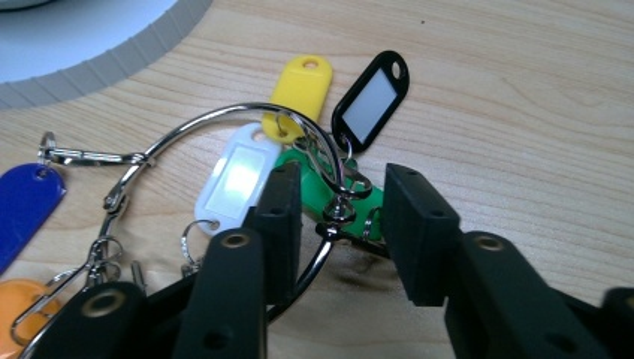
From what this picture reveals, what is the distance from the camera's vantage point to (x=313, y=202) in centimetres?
11.6

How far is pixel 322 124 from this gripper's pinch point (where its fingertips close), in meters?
0.036

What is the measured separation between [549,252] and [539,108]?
0.198 feet

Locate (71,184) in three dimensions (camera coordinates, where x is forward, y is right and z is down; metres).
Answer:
(0.126, -0.096, 0.002)

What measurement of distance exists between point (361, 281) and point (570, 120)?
0.109 metres

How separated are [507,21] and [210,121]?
146mm

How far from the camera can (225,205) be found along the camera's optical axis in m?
0.118

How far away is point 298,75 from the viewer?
0.451 ft

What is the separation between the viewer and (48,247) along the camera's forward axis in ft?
0.383

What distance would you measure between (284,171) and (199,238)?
4.8cm

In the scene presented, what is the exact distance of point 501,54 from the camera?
5.73 inches

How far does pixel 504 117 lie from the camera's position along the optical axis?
0.437ft

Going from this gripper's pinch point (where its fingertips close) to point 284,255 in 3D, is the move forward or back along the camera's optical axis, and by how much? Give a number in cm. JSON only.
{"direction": "back", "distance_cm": 4.0}

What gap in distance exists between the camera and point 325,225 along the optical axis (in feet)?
0.273

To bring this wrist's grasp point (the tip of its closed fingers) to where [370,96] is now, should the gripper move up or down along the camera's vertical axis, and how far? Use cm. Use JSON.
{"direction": "up", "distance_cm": 3.9}

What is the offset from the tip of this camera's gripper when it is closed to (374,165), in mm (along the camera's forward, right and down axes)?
(14, 14, -12)

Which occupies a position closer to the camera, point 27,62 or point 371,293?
point 371,293

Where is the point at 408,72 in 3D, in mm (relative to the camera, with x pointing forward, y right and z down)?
(139, 40, -46)

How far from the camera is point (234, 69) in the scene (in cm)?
14.5

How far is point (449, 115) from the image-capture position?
0.134m

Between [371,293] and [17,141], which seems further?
[17,141]

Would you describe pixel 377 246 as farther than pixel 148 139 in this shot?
No

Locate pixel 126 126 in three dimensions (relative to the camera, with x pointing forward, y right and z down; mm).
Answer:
(135, -80, -22)

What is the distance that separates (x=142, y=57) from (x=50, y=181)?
0.208 ft

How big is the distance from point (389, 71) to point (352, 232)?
0.068 metres
